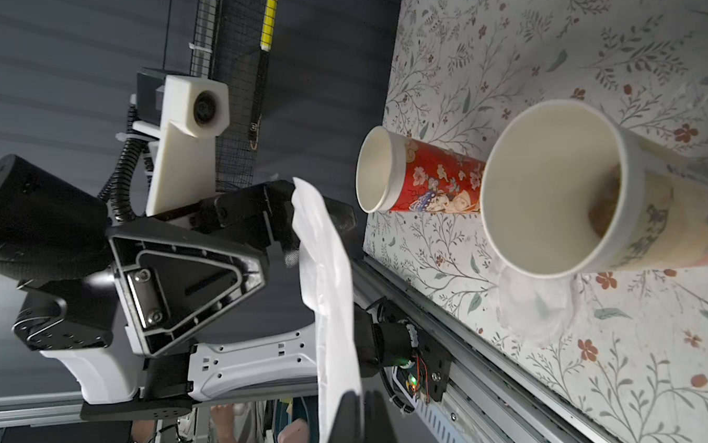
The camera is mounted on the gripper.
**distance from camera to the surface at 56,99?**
About 23.1 in.

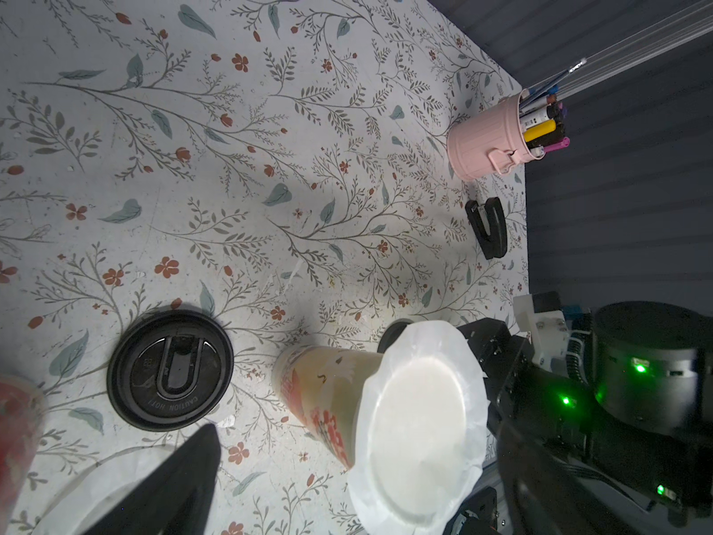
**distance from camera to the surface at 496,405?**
About 9.8 in.

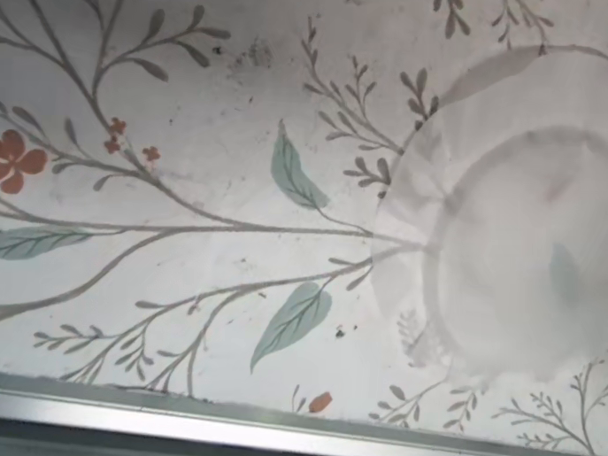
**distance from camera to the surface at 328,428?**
About 8.4 in.

